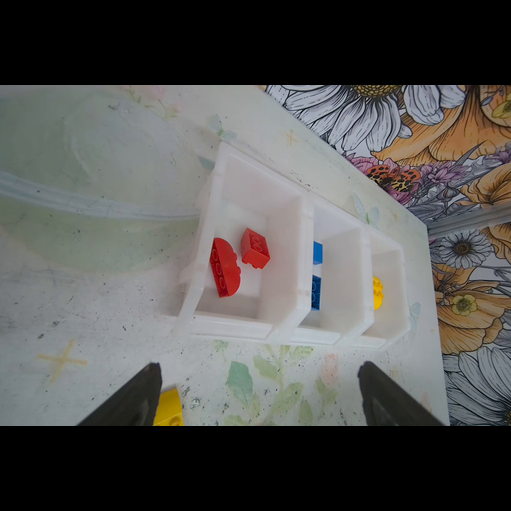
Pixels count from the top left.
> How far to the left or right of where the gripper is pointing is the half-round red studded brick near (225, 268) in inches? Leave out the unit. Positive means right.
-1.5
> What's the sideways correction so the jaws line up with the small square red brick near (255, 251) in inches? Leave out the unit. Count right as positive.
-0.2
